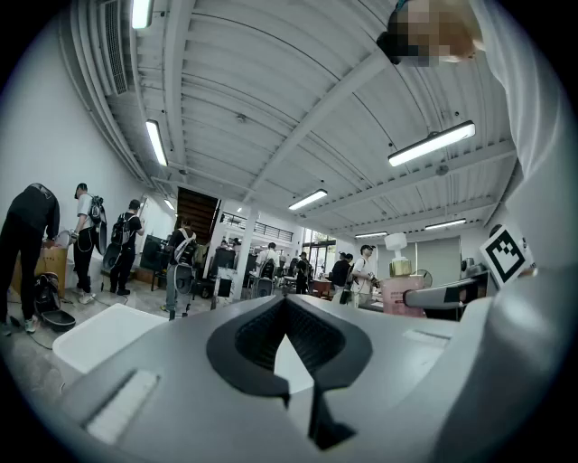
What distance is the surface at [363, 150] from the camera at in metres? ~1.75 metres
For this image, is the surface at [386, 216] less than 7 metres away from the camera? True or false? true
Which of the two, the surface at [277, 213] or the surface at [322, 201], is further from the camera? the surface at [277, 213]
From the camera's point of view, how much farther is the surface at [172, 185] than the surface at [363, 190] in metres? ~0.46 metres
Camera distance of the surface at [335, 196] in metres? ~3.20 metres
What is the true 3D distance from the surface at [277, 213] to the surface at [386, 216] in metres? ~3.47 metres
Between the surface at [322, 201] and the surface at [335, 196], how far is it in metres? ~0.41 metres
